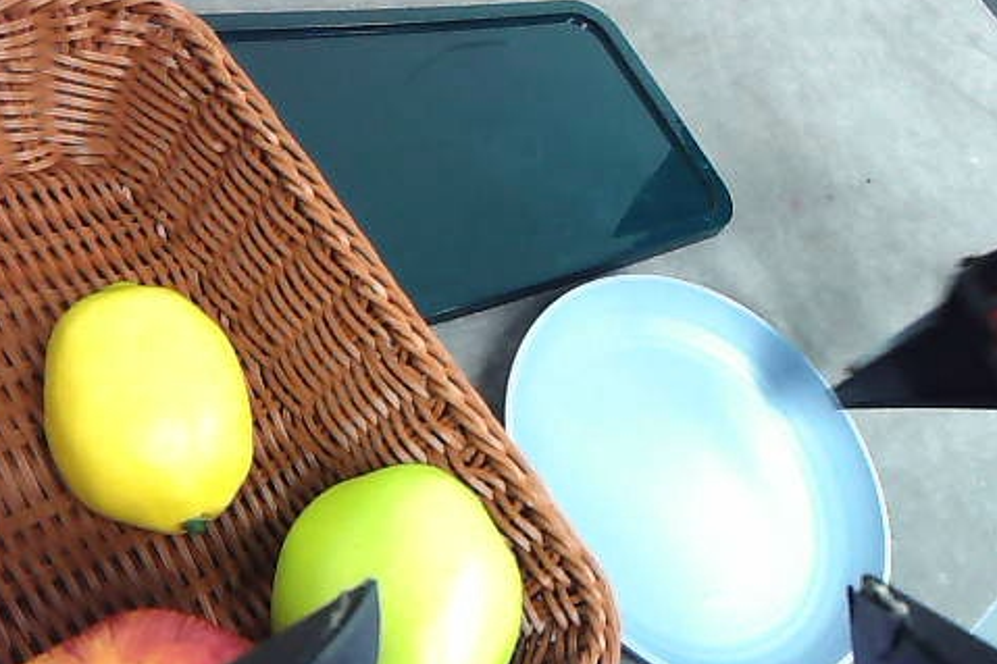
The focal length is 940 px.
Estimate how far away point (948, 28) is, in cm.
83.2
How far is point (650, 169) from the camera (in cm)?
52.4
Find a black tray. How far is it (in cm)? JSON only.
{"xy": [467, 138], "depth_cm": 46.3}
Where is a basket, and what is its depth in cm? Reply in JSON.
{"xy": [250, 273], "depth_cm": 33.5}
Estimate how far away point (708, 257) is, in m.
0.52
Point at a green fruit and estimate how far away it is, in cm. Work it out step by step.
Position in the image: (398, 604)
Opposite edges: (278, 567), (509, 663)
Apparent size = sqrt((509 - 278)^2 + (663 - 567)^2) = 250 px
Physical size: about 7.1 cm
Depth = focal length * physical size / apparent size = 940 * 7.1 / 250 = 26.7 cm
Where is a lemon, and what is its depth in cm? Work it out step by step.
Position in the image: (148, 409)
Opposite edges: (148, 286), (148, 529)
Apparent size = 529 - 286 = 243 px
Physical size: about 7.1 cm
Depth = focal length * physical size / apparent size = 940 * 7.1 / 243 = 27.5 cm
